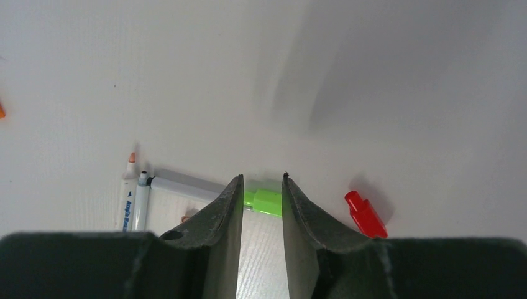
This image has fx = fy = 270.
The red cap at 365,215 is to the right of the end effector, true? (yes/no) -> Yes.
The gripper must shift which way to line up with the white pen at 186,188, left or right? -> Left.
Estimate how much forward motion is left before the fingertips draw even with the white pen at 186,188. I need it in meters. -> 0.022 meters.
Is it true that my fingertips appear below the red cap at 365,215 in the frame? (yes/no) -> No.
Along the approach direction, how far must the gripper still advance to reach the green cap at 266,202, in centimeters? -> 0.5 centimeters.
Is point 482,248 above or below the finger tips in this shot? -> Below.
